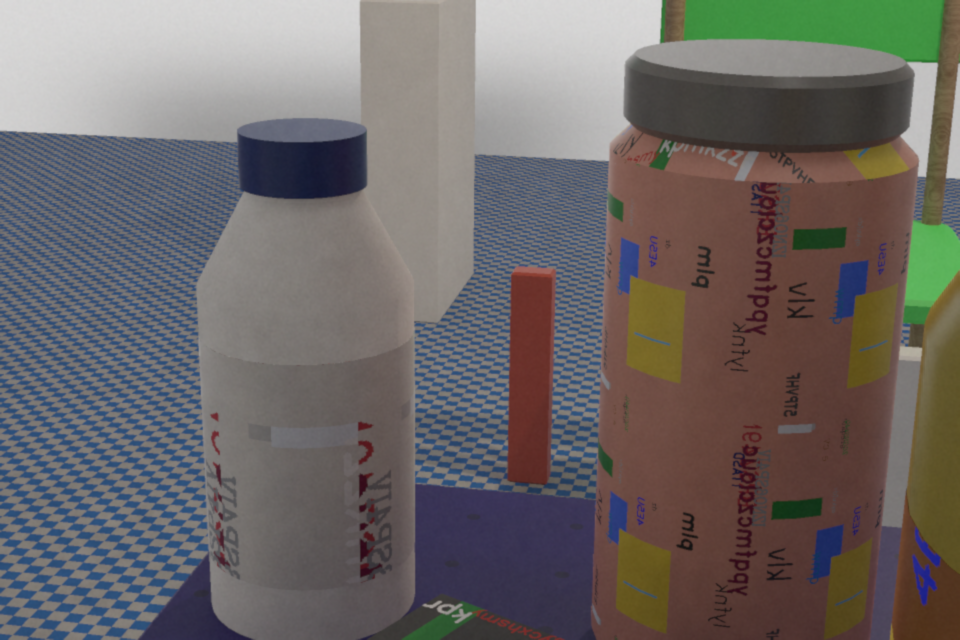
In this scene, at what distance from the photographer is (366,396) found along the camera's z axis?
34.5cm

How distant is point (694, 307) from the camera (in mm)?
305

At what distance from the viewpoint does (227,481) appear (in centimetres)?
35.4

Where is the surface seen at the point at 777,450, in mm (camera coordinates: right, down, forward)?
(62, 27, 309)

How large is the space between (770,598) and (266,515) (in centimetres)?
11.7

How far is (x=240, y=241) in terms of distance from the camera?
34.2 centimetres

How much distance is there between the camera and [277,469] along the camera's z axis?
346 millimetres

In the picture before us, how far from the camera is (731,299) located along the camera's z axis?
0.301 meters

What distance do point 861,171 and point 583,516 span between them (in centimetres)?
16.5

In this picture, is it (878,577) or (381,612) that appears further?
(878,577)

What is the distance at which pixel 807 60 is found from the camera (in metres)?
0.312

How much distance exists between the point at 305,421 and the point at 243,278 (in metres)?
0.035

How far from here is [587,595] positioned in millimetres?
385

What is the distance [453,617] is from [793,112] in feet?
0.389

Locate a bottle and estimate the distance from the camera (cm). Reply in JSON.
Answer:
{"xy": [307, 394], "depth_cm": 34.0}

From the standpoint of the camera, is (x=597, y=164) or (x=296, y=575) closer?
(x=296, y=575)

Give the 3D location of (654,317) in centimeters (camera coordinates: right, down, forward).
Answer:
(3.6, -0.1, 31.2)

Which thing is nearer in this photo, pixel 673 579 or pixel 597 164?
pixel 673 579
